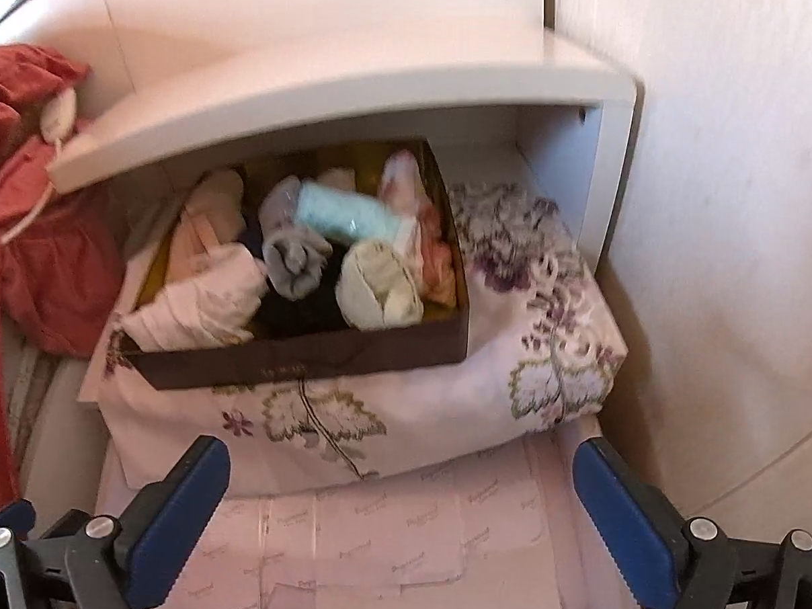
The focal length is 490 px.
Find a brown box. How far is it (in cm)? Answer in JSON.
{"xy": [296, 362], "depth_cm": 31.4}
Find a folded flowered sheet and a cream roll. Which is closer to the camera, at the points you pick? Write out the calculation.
Folded flowered sheet: at (532, 312), depth ~ 34.5 cm
Cream roll: at (380, 295), depth ~ 29.5 cm
Depths: 29.5 < 34.5
Answer: cream roll
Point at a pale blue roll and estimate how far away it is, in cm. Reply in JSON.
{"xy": [347, 218], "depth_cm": 32.6}
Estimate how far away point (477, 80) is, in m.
0.309
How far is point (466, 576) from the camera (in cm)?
32.3
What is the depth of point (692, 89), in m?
0.245
